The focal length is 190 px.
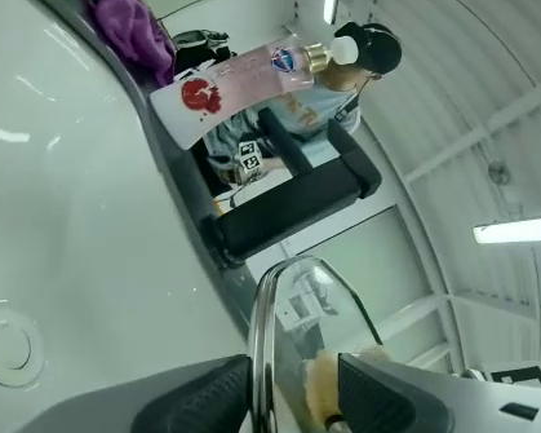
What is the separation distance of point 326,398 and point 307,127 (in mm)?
895

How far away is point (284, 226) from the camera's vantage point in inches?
7.24

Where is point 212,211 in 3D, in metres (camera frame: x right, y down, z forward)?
(-0.065, -0.007, 0.218)

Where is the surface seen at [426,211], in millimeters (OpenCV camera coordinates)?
(2232, -177, 2344)

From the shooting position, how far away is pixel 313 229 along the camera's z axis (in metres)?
2.719

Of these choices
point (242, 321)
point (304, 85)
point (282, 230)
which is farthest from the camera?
point (304, 85)

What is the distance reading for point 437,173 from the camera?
2.051 meters

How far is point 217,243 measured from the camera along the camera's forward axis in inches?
7.15

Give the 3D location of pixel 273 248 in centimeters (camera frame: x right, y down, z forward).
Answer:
(2.6, 36.2, 218.0)

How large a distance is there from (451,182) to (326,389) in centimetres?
285.7

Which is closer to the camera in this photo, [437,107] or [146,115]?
[146,115]

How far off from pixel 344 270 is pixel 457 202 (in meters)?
1.806

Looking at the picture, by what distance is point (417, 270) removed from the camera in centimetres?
251.4

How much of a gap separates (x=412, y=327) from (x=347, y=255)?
1.691m

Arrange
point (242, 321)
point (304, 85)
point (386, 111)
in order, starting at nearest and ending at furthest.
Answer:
point (242, 321)
point (304, 85)
point (386, 111)

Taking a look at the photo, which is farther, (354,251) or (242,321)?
(354,251)

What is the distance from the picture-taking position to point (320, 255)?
2694mm

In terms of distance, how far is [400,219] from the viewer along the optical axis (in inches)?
105.97

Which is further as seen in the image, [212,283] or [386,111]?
[386,111]

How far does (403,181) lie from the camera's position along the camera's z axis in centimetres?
249.6

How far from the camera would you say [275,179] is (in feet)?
9.209

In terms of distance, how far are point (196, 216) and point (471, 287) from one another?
11.430ft

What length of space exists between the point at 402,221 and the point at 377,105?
1.836 meters
